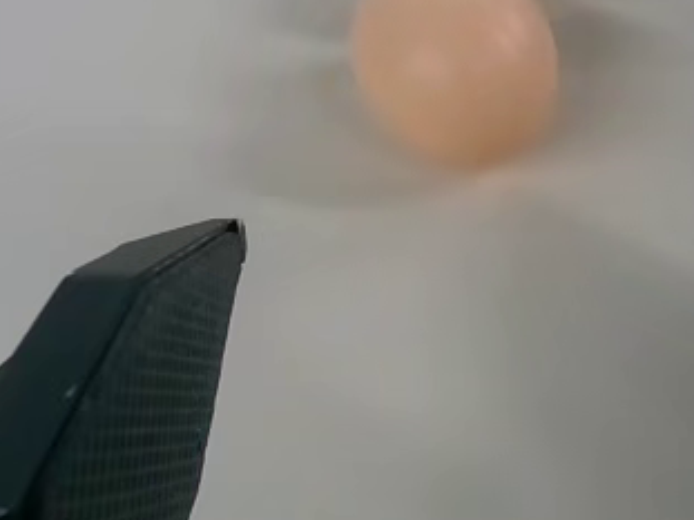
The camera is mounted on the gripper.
Q: Check whether the distance from the camera to the spot at 5,512 is below 5 cm.
A: no
Q: distance from the spot at 190,351 to the spot at 170,349?
A: About 0.6 cm.
Q: If I drew a straight line from the spot at 186,492 to the spot at 5,512, how long would it be?
A: The distance is about 2.8 cm.
Q: What is the Euclidean distance between the spot at 103,320 and the spot at 146,398?
A: Somewhere around 0.8 cm.
